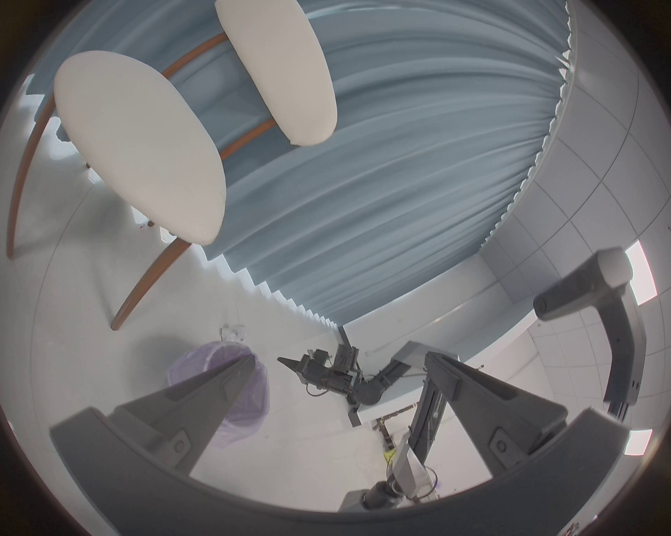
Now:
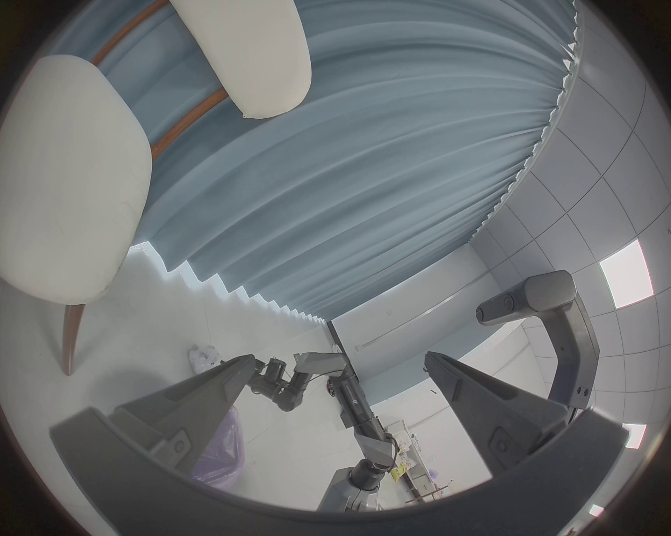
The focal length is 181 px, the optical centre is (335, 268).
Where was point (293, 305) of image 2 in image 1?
[308, 305]
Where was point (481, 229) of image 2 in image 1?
[489, 238]
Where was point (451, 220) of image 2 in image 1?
[458, 229]
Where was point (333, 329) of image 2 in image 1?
[344, 334]
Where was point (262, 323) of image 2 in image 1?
[281, 317]
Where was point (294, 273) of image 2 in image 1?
[312, 272]
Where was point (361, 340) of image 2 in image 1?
[371, 346]
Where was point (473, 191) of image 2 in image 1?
[476, 201]
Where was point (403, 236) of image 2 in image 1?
[411, 243]
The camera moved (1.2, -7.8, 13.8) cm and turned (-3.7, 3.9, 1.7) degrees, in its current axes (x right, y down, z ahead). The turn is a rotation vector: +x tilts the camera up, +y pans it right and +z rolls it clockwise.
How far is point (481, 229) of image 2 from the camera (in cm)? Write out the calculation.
Same point in image 1: (489, 238)
Lens distortion: too large to triangulate
Depth ≈ 233.1 cm
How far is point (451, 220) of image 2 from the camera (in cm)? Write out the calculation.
Same point in image 1: (458, 229)
Lens distortion: too large to triangulate
Depth ≈ 151.7 cm
